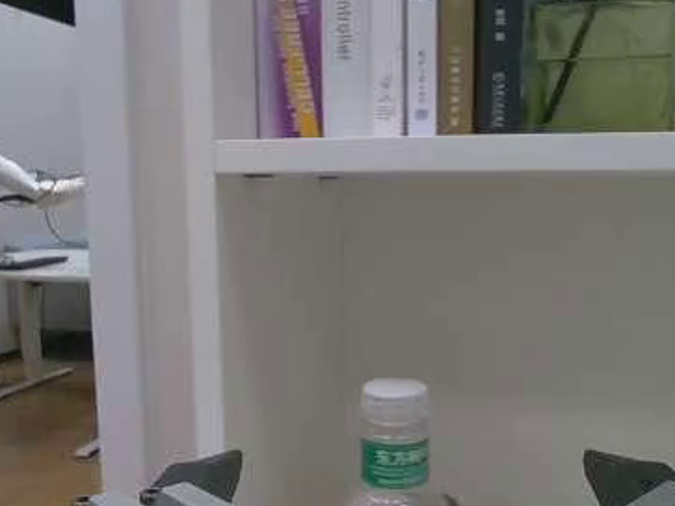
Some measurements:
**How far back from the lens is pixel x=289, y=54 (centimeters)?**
Depth: 45.9 cm.

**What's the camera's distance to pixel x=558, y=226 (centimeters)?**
59.1 cm.

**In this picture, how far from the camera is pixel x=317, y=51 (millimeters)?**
Maybe 453 mm.

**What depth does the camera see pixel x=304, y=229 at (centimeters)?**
Around 55.4 cm.

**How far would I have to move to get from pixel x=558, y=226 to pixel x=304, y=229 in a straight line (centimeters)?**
About 20.9 cm apart.

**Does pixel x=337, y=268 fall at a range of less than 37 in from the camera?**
Yes.

